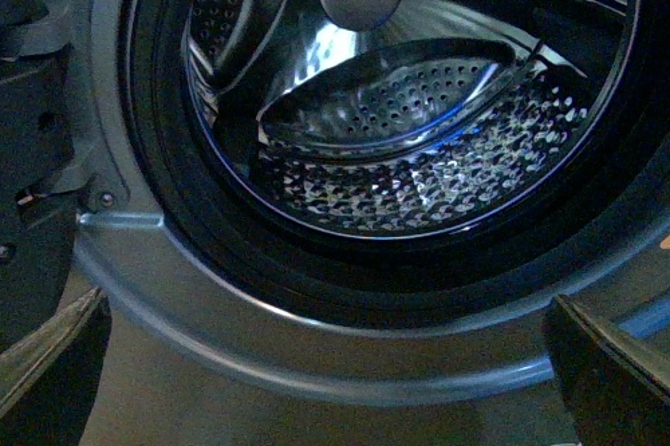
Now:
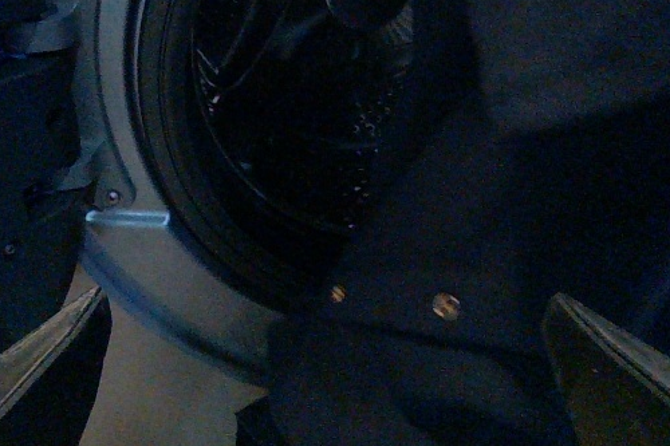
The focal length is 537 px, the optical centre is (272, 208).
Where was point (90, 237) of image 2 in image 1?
[84, 240]
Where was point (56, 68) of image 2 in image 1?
[48, 71]
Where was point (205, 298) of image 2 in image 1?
[201, 299]
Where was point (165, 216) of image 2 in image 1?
[159, 218]
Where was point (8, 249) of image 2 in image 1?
[1, 253]
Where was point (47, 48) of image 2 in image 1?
[39, 51]
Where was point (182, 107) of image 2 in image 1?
[176, 109]
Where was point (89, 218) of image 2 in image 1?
[82, 221]
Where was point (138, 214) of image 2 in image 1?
[132, 216]
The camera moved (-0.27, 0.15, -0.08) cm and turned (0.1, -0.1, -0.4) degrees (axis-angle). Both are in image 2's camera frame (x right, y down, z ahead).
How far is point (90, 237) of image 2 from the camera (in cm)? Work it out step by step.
Same point in image 1: (84, 240)
Lens distortion: small
Without the rotation = (84, 240) rotated by (-0.1, 0.1, 0.4) degrees = (85, 240)
Disparity in x = 85 - 90 = -5 px, too small to triangulate
Estimated depth ~ 37.2 cm
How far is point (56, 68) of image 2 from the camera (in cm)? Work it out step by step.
Same point in image 1: (48, 71)
Lens distortion: small
Without the rotation = (48, 71) rotated by (-0.1, 0.1, 0.4) degrees = (50, 71)
Disparity in x = 50 - 56 = -6 px, too small to triangulate
Estimated depth ~ 28.3 cm
